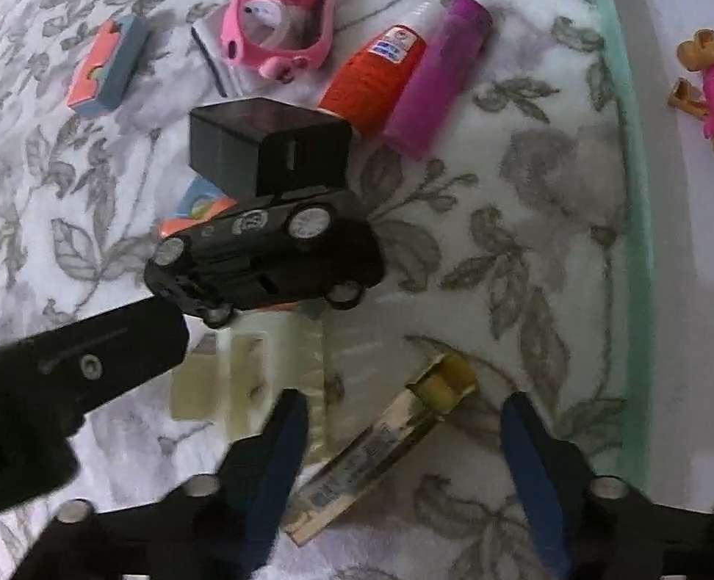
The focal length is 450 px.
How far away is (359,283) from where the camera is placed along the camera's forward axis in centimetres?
13.3

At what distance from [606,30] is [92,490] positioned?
0.312 meters

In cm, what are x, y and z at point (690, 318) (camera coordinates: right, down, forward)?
(11.4, 1.0, 12.5)

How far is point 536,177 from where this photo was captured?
153 millimetres

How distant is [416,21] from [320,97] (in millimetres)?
53

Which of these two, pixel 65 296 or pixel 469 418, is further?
pixel 65 296

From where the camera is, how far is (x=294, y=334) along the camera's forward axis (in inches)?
5.94

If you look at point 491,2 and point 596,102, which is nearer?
point 596,102

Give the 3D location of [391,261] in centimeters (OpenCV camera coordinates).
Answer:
(1.2, -1.0, 16.1)

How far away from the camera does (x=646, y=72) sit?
14.6cm

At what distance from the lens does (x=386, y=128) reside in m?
0.159

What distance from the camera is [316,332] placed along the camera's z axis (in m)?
0.159

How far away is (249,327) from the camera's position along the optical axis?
148mm

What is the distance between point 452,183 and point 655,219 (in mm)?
77

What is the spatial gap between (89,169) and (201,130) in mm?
118

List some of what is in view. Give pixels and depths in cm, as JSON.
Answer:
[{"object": "black charger block", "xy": [268, 145], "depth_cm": 13.2}, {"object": "teal-rimmed tray", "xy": [686, 241], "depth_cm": 13.0}, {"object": "purple tube", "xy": [441, 75], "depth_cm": 16.1}, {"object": "gold patterned tube", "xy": [386, 454], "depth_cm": 12.7}]

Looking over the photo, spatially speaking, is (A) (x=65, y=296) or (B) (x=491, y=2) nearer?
(B) (x=491, y=2)

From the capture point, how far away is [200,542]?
6.7 cm
